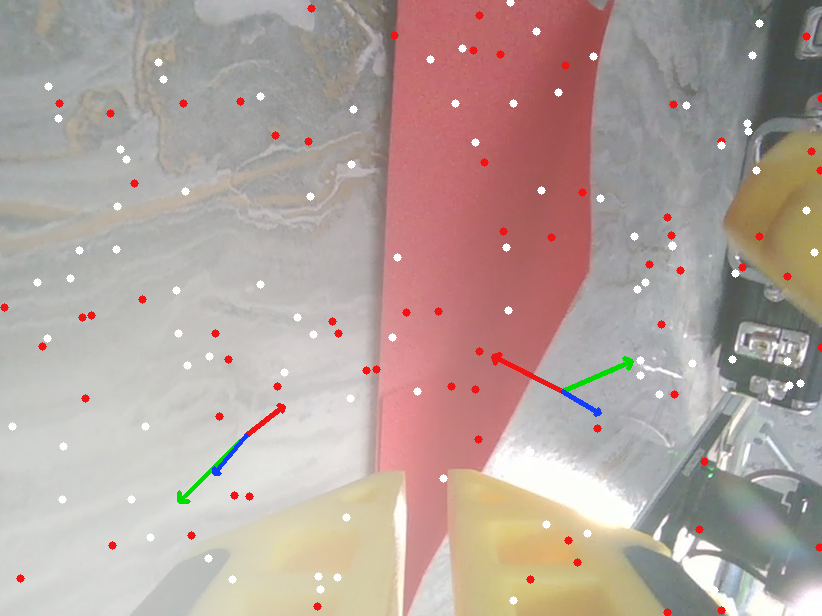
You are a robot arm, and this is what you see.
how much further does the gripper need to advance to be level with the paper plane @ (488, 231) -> 6.6 centimeters
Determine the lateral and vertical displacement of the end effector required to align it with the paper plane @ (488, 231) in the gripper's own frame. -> right: 1.8 centimeters, then up: 3.1 centimeters
